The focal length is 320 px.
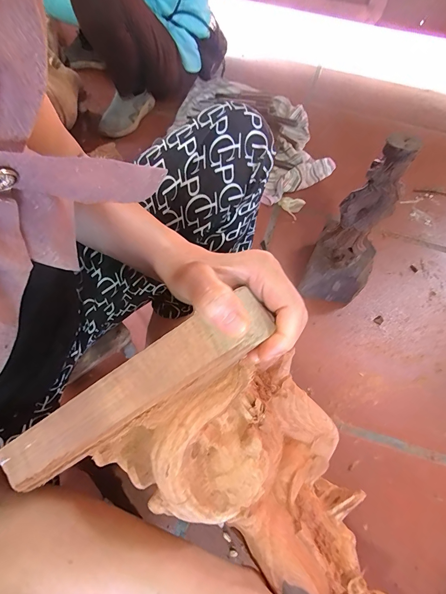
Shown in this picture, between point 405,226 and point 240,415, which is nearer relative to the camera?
point 240,415

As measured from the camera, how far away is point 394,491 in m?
0.562

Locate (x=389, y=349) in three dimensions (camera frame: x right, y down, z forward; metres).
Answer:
(0.360, 0.113, 0.682)

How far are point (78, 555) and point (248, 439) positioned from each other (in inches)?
5.94

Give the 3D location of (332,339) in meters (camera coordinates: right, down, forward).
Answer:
(0.241, 0.094, 0.692)

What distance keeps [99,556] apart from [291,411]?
226 millimetres

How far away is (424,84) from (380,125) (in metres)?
0.499

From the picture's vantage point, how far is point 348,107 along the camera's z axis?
1164 millimetres

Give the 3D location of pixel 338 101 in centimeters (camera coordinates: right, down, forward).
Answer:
(43.0, -72.7, 117.2)

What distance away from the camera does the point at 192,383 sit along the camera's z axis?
0.213m

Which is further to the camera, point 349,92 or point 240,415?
point 349,92

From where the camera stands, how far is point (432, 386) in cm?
65.6

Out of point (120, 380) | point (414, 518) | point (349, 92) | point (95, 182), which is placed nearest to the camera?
point (95, 182)

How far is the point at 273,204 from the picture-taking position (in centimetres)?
86.0

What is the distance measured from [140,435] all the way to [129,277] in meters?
0.211

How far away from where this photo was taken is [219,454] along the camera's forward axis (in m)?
0.258

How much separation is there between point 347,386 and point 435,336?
24.4 centimetres

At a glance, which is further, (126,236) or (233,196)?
(233,196)

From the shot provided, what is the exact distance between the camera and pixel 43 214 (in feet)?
0.674

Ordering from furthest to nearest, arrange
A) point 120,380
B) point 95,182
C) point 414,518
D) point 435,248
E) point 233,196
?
1. point 435,248
2. point 414,518
3. point 233,196
4. point 120,380
5. point 95,182

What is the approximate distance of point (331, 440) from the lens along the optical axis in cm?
38.6

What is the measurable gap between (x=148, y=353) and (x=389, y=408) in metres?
0.594

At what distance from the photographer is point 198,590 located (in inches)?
9.96
